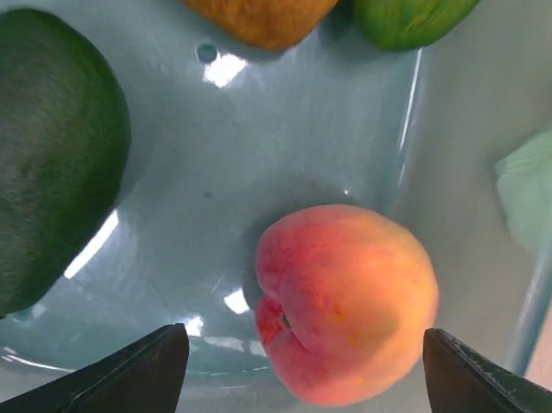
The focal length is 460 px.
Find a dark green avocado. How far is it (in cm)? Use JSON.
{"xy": [22, 160], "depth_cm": 12.9}
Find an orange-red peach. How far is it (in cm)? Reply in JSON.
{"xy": [346, 305], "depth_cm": 15.5}
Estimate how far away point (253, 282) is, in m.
0.220
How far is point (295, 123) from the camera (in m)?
0.203
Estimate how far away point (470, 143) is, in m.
0.230
